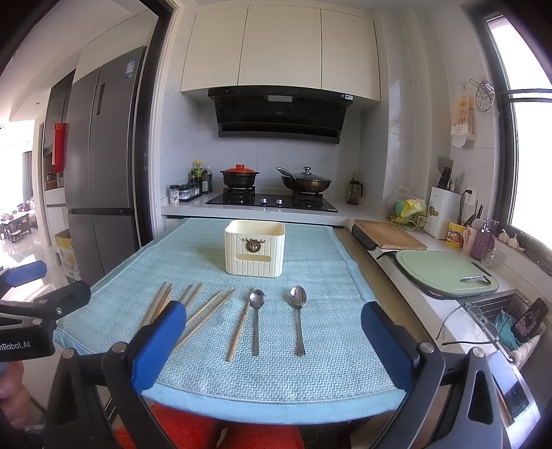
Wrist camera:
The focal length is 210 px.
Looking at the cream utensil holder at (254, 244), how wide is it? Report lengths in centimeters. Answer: approx. 15.6 centimeters
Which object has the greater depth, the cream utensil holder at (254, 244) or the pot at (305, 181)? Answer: the pot
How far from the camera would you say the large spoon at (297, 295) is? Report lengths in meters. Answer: approx. 0.479 meters
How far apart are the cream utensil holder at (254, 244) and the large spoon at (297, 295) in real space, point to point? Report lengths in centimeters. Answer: approx. 17.3 centimeters
